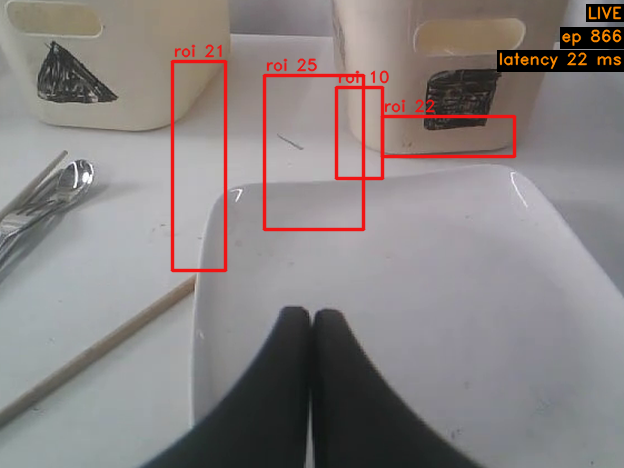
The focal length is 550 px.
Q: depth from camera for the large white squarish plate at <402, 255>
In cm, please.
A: Approx. 37.1 centimetres
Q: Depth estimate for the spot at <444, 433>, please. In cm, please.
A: Approx. 27.2 centimetres
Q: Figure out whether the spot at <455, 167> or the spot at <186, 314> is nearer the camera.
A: The spot at <186, 314>
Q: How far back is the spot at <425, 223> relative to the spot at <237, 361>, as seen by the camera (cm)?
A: Approx. 8.8 centimetres
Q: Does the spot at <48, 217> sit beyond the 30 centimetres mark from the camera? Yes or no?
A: Yes
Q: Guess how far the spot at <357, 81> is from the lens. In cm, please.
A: Approx. 44.2 centimetres
